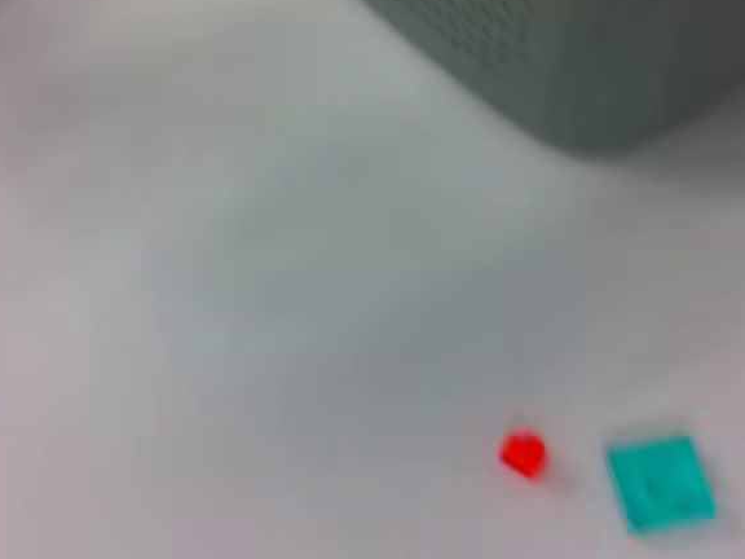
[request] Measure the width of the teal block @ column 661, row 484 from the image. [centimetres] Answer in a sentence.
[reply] A grasp on the teal block @ column 661, row 484 requires a jaw opening of about 3.4 cm.
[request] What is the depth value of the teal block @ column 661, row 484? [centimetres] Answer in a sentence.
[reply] Measured from the camera, the teal block @ column 661, row 484 is 30.2 cm away.
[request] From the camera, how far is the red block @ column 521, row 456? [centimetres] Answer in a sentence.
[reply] The red block @ column 521, row 456 has a depth from the camera of 31.6 cm.
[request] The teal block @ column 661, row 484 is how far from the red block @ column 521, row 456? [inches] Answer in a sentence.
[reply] The red block @ column 521, row 456 and the teal block @ column 661, row 484 are 2.1 in apart.
